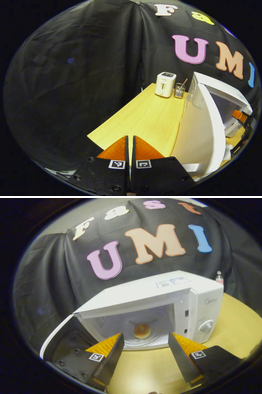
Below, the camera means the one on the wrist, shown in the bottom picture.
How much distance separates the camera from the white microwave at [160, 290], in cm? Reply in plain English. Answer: Its depth is about 17.8 centimeters.
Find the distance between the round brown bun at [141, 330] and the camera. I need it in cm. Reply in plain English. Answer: About 34.5 centimeters.
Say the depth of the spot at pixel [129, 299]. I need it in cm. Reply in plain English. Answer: That's 18.9 centimeters.
